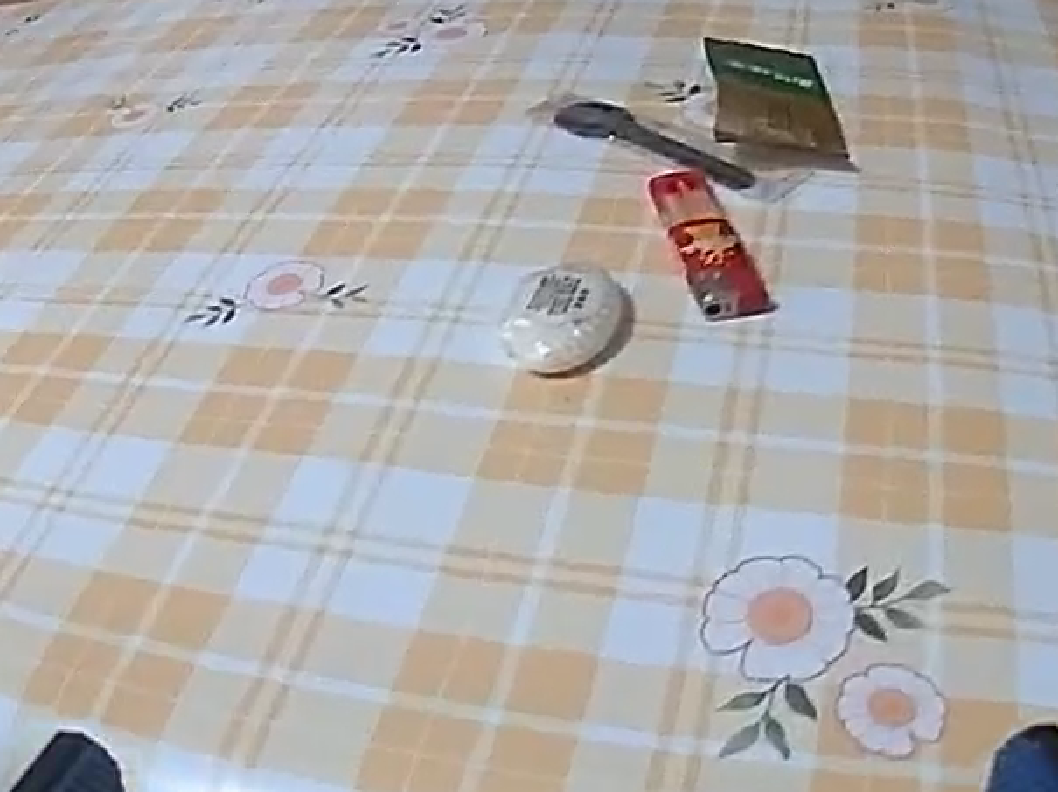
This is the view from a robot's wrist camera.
Query: Making a two-panel strip of the white round wrapper and the green packet at column 775, row 97 arranged as they are in the photo, which panel goes on the left, the white round wrapper or the green packet at column 775, row 97?
Result: the white round wrapper
Query: In this photo, which edge of the white round wrapper faces toward the green packet at column 775, row 97: left or right?
Result: right
Query: Sweeping your gaze up the frame from its lower edge, which would you notice first, the green packet at column 775, row 97 or the white round wrapper?
Result: the white round wrapper
